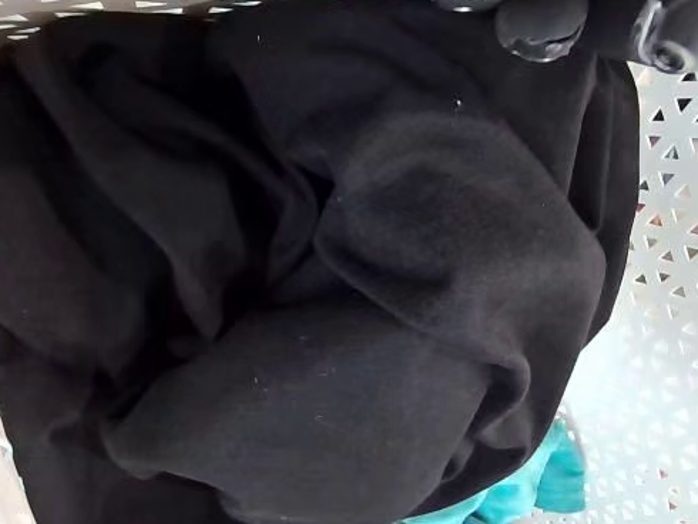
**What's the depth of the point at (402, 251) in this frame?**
8 centimeters

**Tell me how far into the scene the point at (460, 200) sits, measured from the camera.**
8 centimeters

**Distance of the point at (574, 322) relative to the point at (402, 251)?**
5 centimeters

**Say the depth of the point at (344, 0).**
9 centimeters

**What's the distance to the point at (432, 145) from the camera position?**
8 centimeters

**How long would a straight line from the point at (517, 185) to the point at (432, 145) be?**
2 centimeters

